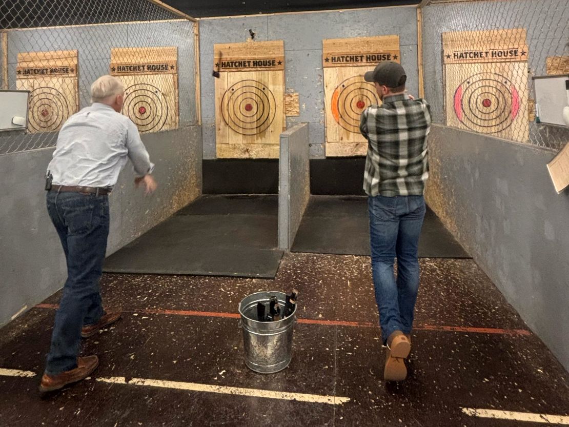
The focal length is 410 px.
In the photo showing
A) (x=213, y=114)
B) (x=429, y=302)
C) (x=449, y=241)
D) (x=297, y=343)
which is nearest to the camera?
(x=297, y=343)

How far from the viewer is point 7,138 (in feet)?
13.2

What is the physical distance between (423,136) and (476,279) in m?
1.50

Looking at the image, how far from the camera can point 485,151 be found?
2.86 m

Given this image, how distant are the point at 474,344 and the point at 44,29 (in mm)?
6821

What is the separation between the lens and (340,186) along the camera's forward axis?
581cm

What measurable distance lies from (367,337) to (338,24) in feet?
15.5

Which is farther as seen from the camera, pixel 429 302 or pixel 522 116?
pixel 522 116

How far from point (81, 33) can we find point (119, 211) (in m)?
3.77

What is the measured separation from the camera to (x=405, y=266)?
1921mm

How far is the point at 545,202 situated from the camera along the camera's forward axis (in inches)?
77.6

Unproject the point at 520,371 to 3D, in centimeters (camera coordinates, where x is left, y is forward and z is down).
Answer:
(-107, 185, 71)

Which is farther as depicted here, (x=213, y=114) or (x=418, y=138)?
(x=213, y=114)

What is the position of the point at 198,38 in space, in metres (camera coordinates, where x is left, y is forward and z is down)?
(1.24, 5.84, -2.51)

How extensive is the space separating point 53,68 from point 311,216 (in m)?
4.50

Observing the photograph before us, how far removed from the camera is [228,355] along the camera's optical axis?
203cm

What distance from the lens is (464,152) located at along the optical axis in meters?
3.38

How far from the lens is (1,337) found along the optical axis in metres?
2.19

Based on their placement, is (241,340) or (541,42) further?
(541,42)

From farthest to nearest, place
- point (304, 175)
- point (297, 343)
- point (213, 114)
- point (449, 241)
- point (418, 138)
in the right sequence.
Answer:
point (213, 114) → point (304, 175) → point (449, 241) → point (297, 343) → point (418, 138)

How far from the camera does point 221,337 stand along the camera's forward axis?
2.19m

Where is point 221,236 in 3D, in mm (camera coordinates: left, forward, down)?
(615, 3961, 224)

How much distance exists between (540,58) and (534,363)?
4.58 meters
